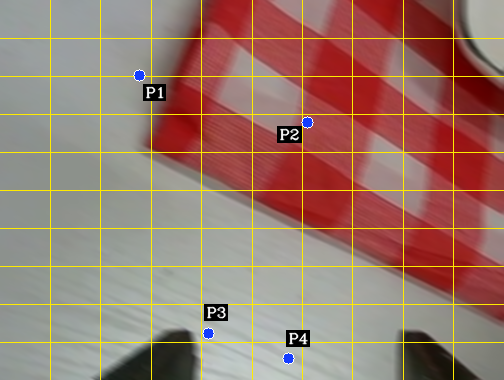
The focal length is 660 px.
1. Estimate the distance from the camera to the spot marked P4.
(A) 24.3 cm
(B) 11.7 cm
(A) 24.3 cm
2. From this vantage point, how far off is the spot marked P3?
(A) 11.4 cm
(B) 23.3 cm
(B) 23.3 cm
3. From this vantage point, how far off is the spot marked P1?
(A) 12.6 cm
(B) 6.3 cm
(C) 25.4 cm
(C) 25.4 cm
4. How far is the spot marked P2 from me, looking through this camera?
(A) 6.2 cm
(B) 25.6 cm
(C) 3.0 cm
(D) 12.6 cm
(B) 25.6 cm
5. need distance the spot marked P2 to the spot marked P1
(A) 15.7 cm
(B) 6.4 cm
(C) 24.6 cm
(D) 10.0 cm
(B) 6.4 cm
